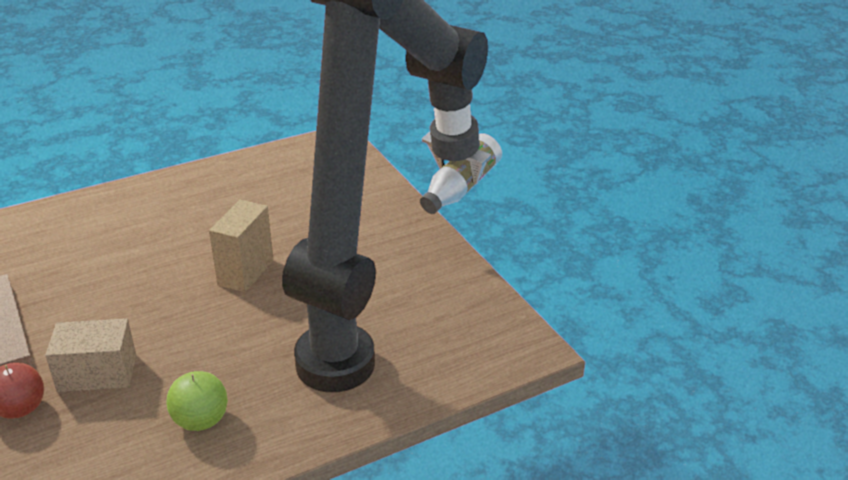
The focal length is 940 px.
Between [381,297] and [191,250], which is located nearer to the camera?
[381,297]

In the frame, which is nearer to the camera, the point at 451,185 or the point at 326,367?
the point at 326,367

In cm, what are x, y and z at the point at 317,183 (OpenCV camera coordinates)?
(-11.6, -6.1, 102.1)

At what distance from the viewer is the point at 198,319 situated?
1.24 meters

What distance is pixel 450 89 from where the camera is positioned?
1.21m

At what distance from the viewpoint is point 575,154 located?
287.7 centimetres

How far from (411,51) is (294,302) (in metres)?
0.38

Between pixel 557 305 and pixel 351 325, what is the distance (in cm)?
124.8

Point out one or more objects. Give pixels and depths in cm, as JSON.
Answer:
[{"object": "box", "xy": [91, 355], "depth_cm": 110.5}]

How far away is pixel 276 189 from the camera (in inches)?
59.17

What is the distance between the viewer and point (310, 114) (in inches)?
121.07

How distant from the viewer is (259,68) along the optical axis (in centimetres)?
335.3

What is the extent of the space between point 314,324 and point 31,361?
36.5 centimetres

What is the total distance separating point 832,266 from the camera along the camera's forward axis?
2424mm

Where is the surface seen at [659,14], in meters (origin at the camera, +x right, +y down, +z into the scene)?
(0.947, -0.907, 3.777)

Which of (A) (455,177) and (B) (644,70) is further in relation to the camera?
(B) (644,70)

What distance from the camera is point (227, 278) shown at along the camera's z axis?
1.29 m

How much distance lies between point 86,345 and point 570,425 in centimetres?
114.4
